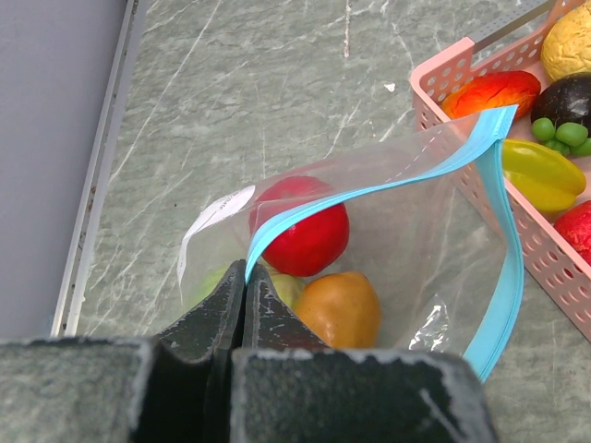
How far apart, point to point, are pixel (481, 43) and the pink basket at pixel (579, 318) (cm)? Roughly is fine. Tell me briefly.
Taking depth into account, pixel (481, 43) and the pink basket at pixel (579, 318) are 23 cm apart.
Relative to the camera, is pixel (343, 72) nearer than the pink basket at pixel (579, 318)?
no
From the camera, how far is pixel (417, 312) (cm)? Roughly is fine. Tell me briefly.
Pixel (417, 312) is at a depth of 35 cm.
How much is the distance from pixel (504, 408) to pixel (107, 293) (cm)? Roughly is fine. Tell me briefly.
The segment joining pixel (504, 408) and pixel (107, 293) has a length of 37 cm.
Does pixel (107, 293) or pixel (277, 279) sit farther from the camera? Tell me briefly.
For pixel (107, 293) versus pixel (277, 279), the deeper object is pixel (107, 293).
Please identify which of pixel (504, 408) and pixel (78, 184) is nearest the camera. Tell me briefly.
Checking pixel (504, 408) against pixel (78, 184), the one with less depth is pixel (504, 408).
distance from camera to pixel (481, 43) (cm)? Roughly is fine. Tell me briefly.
Along the camera's viewing axis, pixel (481, 43) is 34 cm out.
